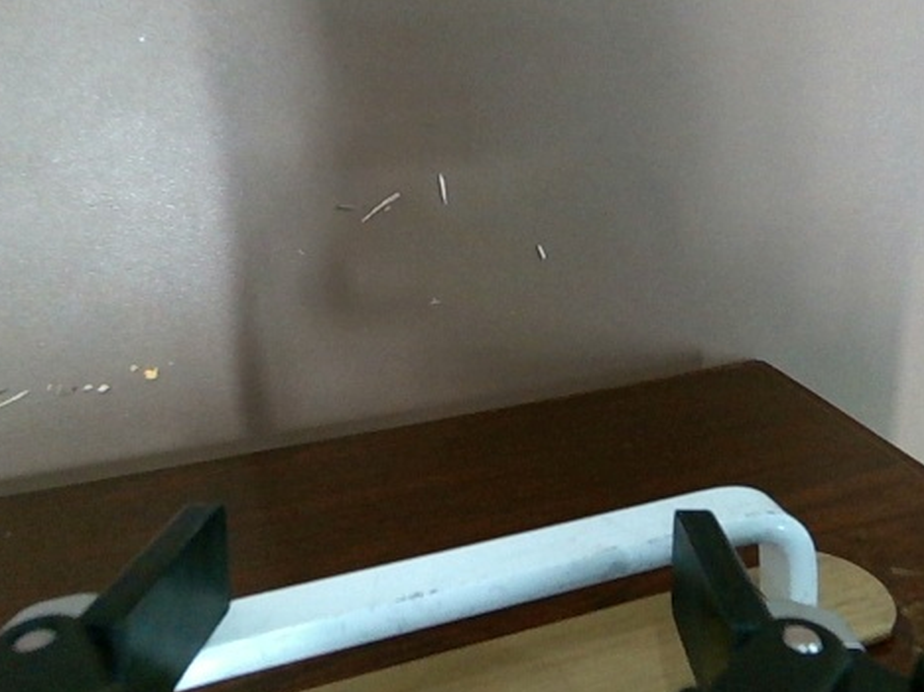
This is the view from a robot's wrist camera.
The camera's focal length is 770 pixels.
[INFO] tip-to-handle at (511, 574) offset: Right: 13 mm, down: 4 mm, back: 11 mm
